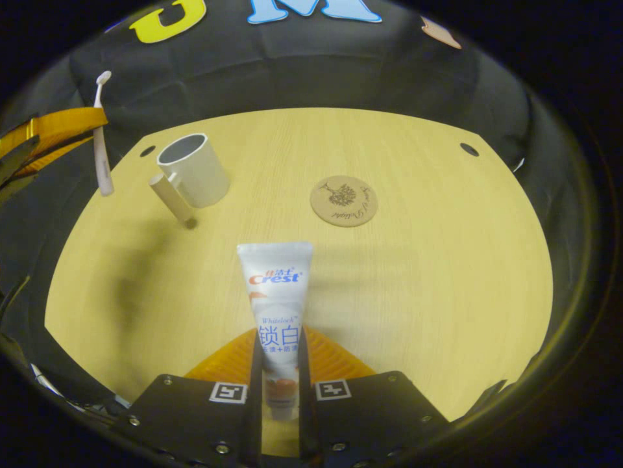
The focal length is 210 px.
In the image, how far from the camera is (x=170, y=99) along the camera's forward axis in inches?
18.14

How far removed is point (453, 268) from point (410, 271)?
0.07m

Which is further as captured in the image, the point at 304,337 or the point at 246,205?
the point at 246,205

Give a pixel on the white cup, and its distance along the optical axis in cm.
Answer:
(193,170), 23.3 cm

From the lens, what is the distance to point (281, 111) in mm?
487

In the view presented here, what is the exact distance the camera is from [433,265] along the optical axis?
24.3 centimetres

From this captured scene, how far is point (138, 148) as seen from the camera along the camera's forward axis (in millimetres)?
442

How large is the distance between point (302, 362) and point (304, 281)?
0.176 feet

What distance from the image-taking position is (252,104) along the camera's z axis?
0.53 m

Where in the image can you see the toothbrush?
(98, 140)

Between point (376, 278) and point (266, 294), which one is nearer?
point (266, 294)

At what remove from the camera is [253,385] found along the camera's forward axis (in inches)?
2.72

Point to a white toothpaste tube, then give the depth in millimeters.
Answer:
(277, 293), 113 millimeters

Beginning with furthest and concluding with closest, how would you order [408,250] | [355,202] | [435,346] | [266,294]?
1. [355,202]
2. [408,250]
3. [435,346]
4. [266,294]

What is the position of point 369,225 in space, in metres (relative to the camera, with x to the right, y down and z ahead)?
(0.079, -0.014, 0.277)

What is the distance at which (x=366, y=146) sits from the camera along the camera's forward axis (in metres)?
0.38

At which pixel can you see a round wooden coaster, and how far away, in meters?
[344,200], 0.297 meters

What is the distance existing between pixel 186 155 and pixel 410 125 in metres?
0.53

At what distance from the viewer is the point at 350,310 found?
0.706 ft

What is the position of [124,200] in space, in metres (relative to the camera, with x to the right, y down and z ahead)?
(-0.400, -0.089, 0.313)

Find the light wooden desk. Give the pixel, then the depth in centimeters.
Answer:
(433,293), 22.2 centimeters

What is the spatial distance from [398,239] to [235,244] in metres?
0.22
